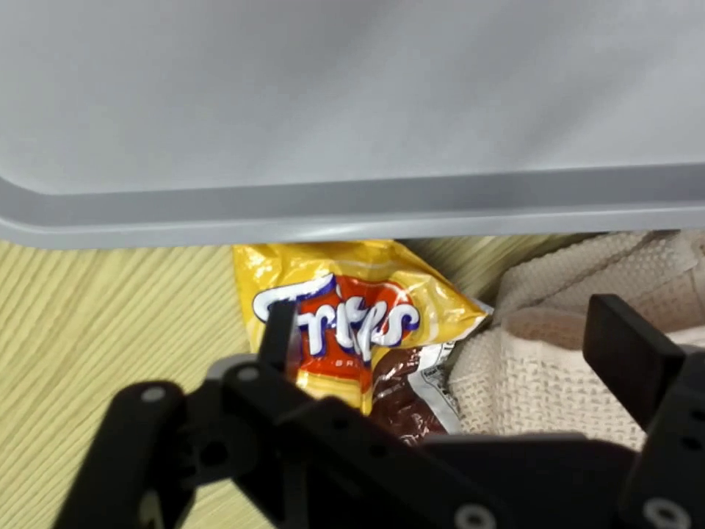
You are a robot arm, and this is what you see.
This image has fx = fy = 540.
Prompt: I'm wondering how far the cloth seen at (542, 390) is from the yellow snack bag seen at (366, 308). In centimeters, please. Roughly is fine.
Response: They're about 8 cm apart.

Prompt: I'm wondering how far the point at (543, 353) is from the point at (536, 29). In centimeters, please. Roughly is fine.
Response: They're about 12 cm apart.

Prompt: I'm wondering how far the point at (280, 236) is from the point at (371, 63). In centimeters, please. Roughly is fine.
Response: They're about 8 cm apart.

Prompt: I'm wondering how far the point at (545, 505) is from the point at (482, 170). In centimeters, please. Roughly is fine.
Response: They're about 16 cm apart.

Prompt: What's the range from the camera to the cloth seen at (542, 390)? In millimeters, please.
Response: The depth is 210 mm.

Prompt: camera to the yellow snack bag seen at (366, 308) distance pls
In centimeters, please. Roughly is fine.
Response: Somewhere near 23 cm.

